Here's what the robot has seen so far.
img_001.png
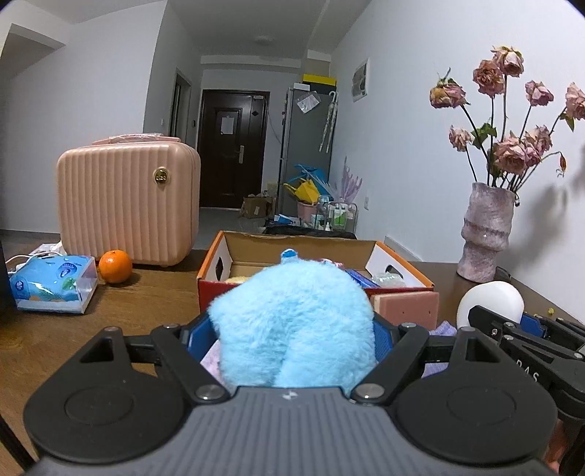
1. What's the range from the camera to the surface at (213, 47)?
328.6 cm
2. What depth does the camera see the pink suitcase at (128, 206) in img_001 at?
42.6 cm
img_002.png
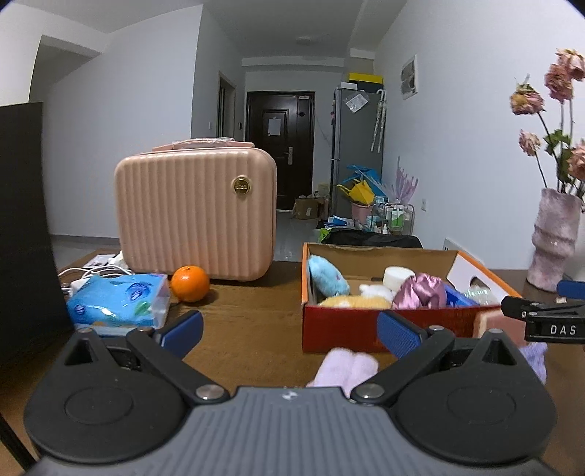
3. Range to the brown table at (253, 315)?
39.0 cm
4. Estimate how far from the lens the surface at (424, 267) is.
50.1 cm
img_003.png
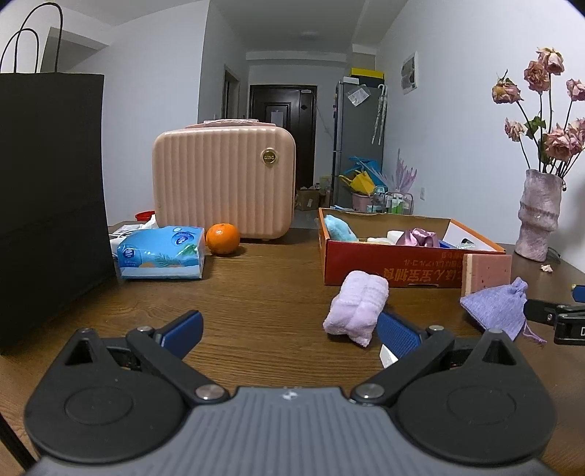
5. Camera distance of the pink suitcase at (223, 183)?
51.7 cm
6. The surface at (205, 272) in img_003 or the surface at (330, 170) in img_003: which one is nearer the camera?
the surface at (205, 272) in img_003
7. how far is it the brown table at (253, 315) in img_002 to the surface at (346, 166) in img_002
270.8 cm
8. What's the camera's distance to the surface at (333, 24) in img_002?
249.6 cm
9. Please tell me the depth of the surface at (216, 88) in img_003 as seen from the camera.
276.9 cm
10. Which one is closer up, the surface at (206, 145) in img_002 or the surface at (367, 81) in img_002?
the surface at (206, 145) in img_002
